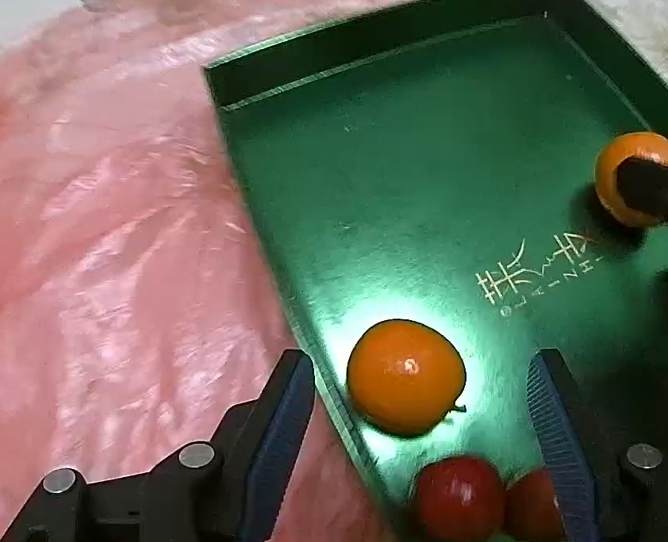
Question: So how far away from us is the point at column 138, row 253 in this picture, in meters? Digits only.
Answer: 0.210

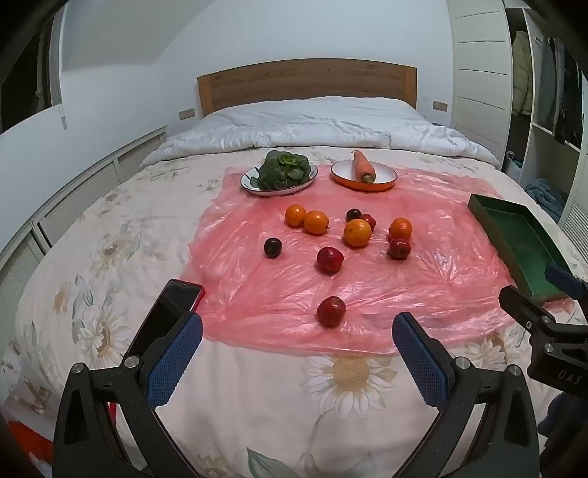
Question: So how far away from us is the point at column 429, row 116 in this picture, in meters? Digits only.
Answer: 1.553

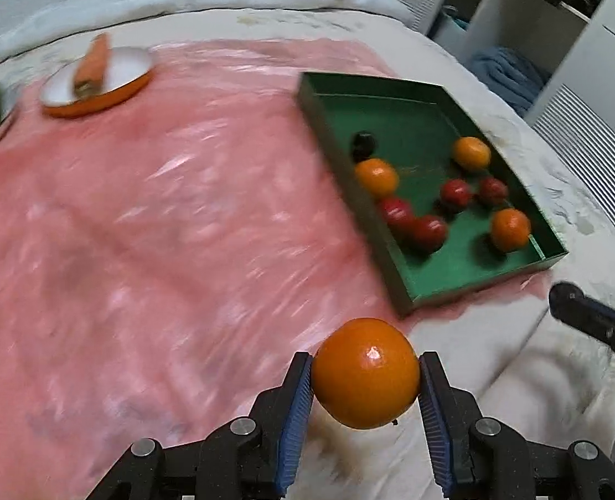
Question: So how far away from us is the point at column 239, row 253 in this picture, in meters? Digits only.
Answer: 0.241

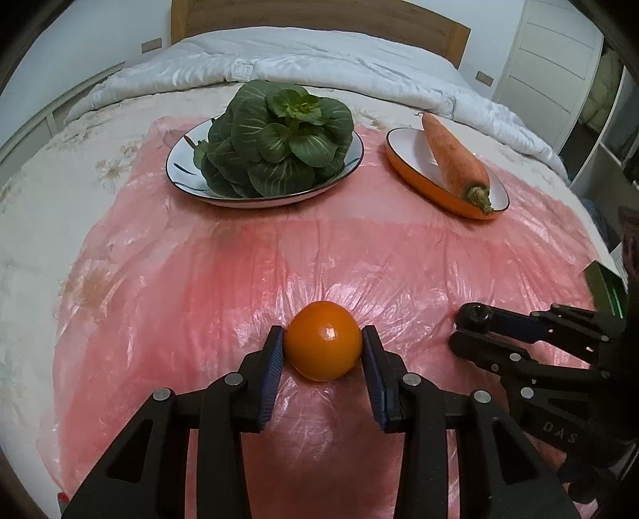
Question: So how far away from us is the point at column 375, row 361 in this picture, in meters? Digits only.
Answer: 0.091

